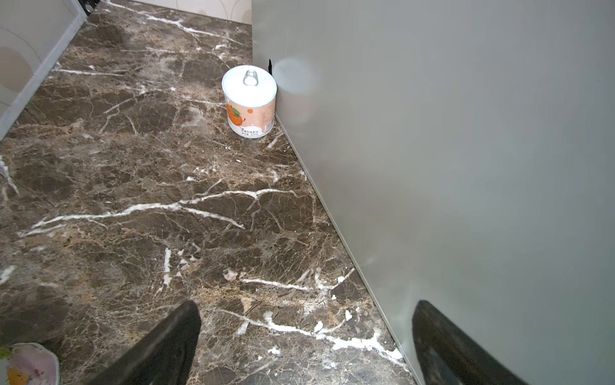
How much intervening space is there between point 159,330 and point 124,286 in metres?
0.221

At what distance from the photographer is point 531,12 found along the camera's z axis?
0.275 feet

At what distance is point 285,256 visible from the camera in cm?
27.9

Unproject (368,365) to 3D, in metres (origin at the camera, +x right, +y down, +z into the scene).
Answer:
(0.073, 0.184, 0.246)

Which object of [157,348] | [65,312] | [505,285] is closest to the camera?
[157,348]

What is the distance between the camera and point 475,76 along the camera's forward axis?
10.6 centimetres

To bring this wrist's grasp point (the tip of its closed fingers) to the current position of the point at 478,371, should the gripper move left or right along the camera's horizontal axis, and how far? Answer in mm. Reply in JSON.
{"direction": "right", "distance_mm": 50}

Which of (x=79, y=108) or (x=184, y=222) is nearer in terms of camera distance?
(x=184, y=222)

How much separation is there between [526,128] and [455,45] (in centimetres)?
5.1

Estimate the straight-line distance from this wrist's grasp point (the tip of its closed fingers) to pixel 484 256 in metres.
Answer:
0.119

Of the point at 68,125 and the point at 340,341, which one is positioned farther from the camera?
the point at 68,125

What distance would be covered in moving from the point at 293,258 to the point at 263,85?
0.229 m

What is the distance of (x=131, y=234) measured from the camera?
0.257 meters

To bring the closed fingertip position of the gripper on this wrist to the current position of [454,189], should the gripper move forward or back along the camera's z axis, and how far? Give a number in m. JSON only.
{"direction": "forward", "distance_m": 0.041}

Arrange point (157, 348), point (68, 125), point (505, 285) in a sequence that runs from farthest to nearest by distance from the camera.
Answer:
1. point (68, 125)
2. point (505, 285)
3. point (157, 348)

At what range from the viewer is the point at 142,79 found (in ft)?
1.152

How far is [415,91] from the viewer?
136mm

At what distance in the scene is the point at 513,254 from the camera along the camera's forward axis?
4.62 inches

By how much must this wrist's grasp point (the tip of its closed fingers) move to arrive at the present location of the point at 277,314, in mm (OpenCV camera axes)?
(-31, 81, 156)

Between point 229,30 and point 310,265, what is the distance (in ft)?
1.501

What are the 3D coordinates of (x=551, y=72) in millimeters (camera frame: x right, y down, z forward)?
(97, -44, 84)

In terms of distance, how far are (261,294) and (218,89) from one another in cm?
31.7

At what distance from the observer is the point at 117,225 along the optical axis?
25.8 centimetres

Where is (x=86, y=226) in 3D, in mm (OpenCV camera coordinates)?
(-255, 37, 251)

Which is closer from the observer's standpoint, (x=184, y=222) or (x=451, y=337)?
(x=451, y=337)

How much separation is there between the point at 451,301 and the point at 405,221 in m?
0.065

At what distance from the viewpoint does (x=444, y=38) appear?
0.368 ft
